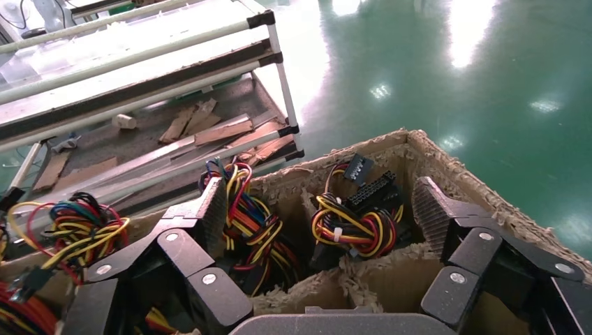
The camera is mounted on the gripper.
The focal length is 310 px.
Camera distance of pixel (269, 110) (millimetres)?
1402 millimetres
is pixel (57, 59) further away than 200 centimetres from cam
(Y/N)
N
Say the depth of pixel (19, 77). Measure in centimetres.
106.7 centimetres
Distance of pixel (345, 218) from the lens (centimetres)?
19.1 centimetres
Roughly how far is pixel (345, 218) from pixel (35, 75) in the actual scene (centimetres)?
136.3 centimetres
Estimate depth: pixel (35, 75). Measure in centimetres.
107.5 centimetres
